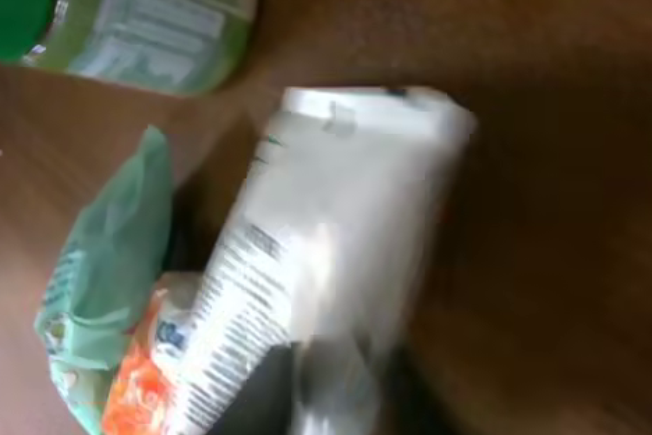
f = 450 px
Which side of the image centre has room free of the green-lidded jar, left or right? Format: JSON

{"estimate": "right"}

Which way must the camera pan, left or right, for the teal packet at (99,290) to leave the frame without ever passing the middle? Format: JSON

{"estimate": "right"}

